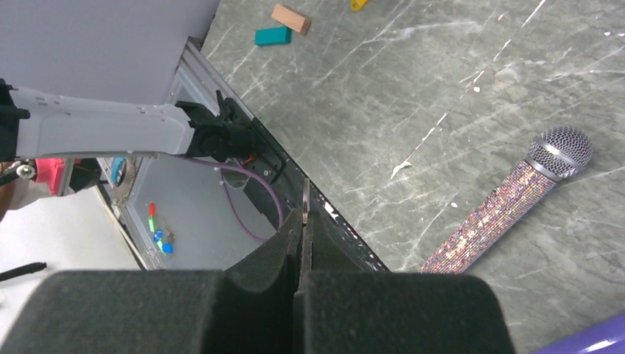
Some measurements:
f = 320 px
Prompt: What is the distance between the camera and the point at (x=559, y=271)? Give it in cm.
Response: ~34.3cm

Prompt: How far is the point at (x=397, y=34) from where the picture was taken? Give it in cm.
Response: ~43.4cm

Prompt: Tell me the distance from the viewpoint to the point at (x=124, y=268). Give it in cm.
Response: ~243.1cm

Prompt: Pick the nearer of the point at (x=458, y=142) and the point at (x=386, y=195).
Response: the point at (x=458, y=142)

Prompt: What is the distance between the camera and the point at (x=191, y=42)? Give it in cm.
Response: ~70.9cm

Prompt: The point at (x=370, y=175) is how far from the camera? Give it in cm.
Response: ~47.1cm

